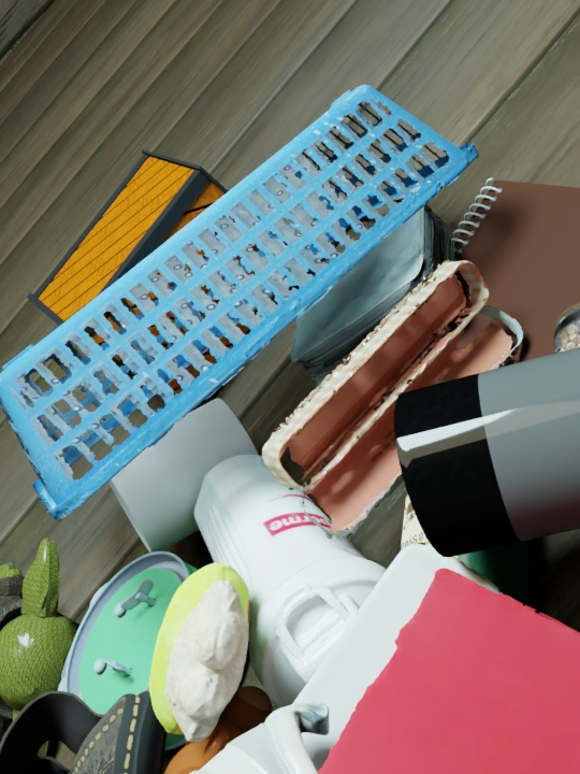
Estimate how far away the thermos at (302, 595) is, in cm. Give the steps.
Edge pixels: (199, 490), (345, 628)
Actual size across the line of sight ≈ 12.4 cm
Size in pixels = √((345 − 199)² + (628 − 490)²) = 201 px
Focal length ≈ 990 px
Depth = focal length × actual size ÷ size in pixels = 990 × 12.4 ÷ 201 = 61.1 cm
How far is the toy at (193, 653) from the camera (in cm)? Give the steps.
Edge pixels: (224, 564), (186, 741)
Actual size across the line of sight ≈ 9.4 cm
Size in pixels = √((224 − 186)² + (741 − 564)²) = 181 px
Depth = focal length × actual size ÷ size in pixels = 990 × 9.4 ÷ 181 = 51.4 cm
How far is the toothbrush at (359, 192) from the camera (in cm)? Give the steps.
Edge pixels: (294, 194), (436, 194)
Actual size across the line of sight ≈ 12.7 cm
Size in pixels = 436 − 294 = 142 px
Depth = focal length × actual size ÷ size in pixels = 990 × 12.7 ÷ 142 = 88.5 cm
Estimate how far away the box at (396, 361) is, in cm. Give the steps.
Edge pixels: (482, 276), (288, 486)
Actual size across the line of sight ≈ 17.2 cm
Size in pixels = √((482 − 288)² + (486 − 276)²) = 286 px
Depth = focal length × actual size ÷ size in pixels = 990 × 17.2 ÷ 286 = 59.5 cm
